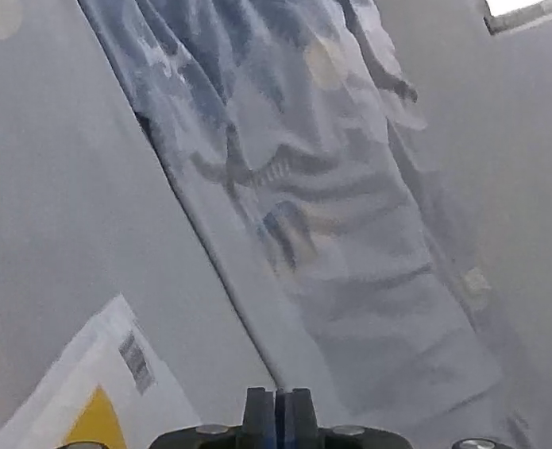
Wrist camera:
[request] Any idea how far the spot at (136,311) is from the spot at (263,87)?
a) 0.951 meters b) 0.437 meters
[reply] b)
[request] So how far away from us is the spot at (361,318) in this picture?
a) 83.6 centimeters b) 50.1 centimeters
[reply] a)
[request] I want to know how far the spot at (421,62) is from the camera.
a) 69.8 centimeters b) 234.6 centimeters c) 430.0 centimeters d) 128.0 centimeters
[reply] d)
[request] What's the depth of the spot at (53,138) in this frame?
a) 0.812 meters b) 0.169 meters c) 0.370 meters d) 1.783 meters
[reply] c)
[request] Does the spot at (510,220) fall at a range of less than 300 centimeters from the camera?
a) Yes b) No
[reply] a)
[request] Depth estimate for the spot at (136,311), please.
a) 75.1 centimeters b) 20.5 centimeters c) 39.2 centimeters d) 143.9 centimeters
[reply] c)
